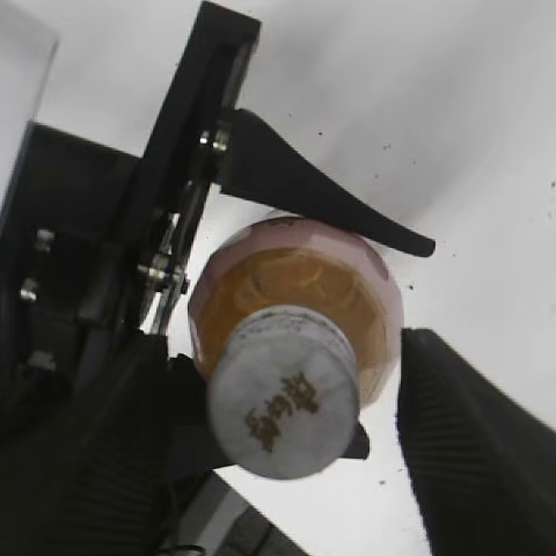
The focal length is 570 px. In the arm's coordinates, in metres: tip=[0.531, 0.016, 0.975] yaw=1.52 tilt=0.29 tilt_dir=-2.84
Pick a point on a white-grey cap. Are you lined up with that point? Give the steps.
White-grey cap: at (283, 393)
Going straight down, the gripper lands at: (285, 375)
Error right in the image ≈ 0.000 m
Error up in the image ≈ 0.002 m
Image right, in the arm's axes = (cos(yaw), sin(yaw)) = (cos(1.52), sin(1.52)) = (0.051, 0.999)
Image up, in the arm's axes = (-sin(yaw), cos(yaw)) = (-0.999, 0.051)
Move = error right × image right + error up × image up = 0.000 × (0.051, 0.999) + 0.002 × (-0.999, 0.051) = (-0.002, 0.000) m
Target = tip + move = (0.531, 0.016) + (-0.002, 0.000) = (0.529, 0.016) m
Distance to move = √((-0.002)² + 0.000²) = 0.002 m
Lined up (within 0.02 m)? 0.002 < 0.02, so yes
